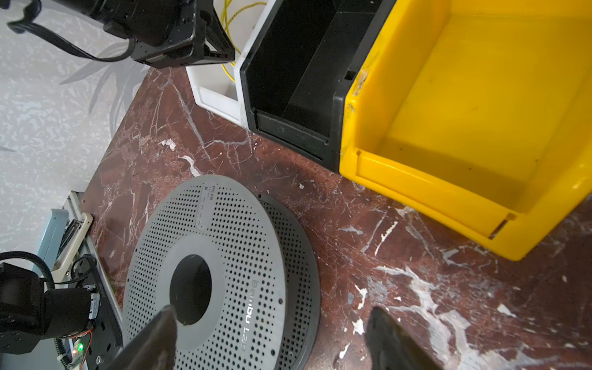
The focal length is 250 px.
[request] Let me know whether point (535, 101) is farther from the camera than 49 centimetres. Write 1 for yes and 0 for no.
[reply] 0
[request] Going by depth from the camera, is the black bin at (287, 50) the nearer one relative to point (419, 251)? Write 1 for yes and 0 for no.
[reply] 0
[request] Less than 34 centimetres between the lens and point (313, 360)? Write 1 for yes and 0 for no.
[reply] 1
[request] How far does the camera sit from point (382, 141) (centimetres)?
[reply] 23.2 centimetres
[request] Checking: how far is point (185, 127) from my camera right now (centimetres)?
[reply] 39.5 centimetres
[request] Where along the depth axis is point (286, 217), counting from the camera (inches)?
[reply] 10.3 inches
